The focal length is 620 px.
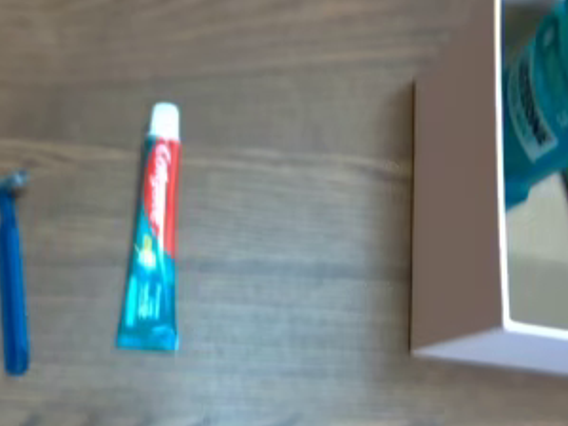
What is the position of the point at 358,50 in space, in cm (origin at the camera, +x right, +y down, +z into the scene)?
(4.9, -11.0, 43.5)

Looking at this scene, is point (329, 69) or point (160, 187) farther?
point (329, 69)

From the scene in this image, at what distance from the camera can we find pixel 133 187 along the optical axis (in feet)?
1.207

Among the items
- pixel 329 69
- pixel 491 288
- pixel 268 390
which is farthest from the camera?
pixel 329 69

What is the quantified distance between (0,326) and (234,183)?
16.1 cm

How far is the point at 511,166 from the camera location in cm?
35.8

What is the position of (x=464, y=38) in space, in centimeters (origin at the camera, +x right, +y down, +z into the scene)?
(9.9, -9.7, 36.3)

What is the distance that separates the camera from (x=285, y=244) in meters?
0.378

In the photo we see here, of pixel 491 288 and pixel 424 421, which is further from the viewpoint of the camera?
pixel 424 421

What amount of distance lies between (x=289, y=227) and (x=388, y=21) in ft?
0.561

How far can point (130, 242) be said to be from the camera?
356mm

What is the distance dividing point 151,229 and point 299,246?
0.091 m

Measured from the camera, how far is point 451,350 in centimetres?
34.5

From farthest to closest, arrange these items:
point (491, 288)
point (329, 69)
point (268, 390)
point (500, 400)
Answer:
point (329, 69)
point (500, 400)
point (268, 390)
point (491, 288)

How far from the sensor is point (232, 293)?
36.0cm

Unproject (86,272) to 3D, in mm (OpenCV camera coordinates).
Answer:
(-114, 35, 345)

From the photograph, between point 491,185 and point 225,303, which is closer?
point 491,185

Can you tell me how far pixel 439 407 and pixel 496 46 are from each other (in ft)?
0.655

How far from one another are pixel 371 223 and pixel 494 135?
0.103 m

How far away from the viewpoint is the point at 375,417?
355mm

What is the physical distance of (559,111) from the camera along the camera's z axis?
1.040 feet

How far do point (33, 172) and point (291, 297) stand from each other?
0.172 meters

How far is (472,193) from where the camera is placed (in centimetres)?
32.6
